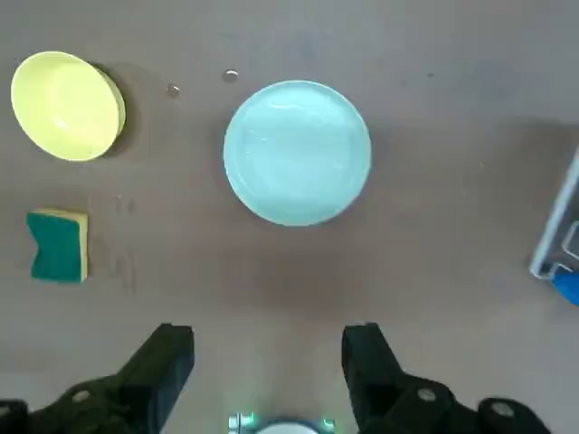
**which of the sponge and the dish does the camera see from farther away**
the sponge

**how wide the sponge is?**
6.7 centimeters

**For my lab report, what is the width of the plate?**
18.6 centimeters

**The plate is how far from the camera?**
45.3 centimeters

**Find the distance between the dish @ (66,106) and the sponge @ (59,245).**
19.6 centimeters

